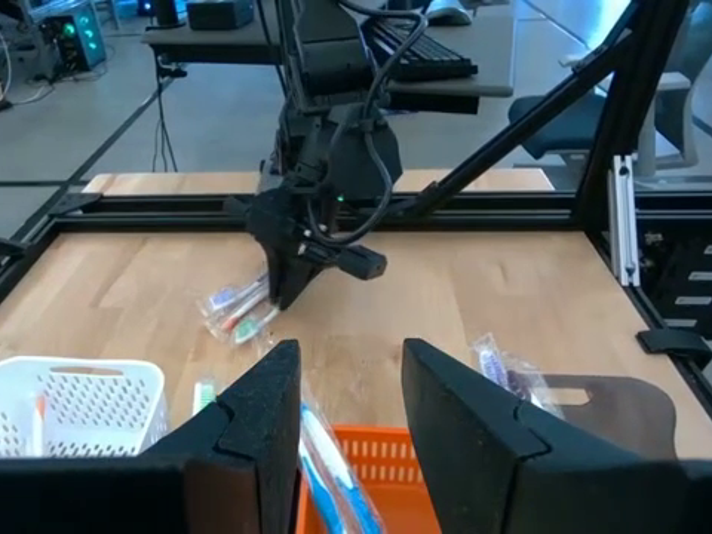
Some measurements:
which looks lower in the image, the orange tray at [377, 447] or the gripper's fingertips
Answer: the orange tray at [377, 447]
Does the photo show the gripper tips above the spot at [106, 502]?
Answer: yes
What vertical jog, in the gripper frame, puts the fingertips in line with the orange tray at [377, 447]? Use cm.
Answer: down 18.3
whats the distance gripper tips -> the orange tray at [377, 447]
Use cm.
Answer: 26.5
